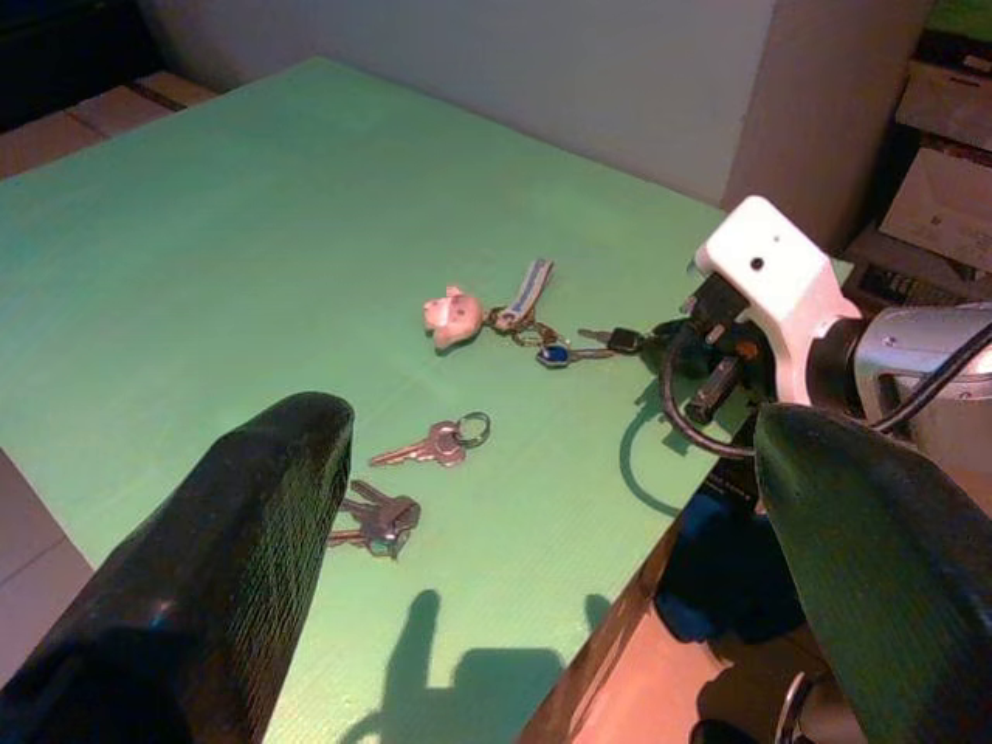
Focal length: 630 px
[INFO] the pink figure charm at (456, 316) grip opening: 4 centimetres.
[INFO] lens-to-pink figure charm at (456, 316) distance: 39 centimetres.
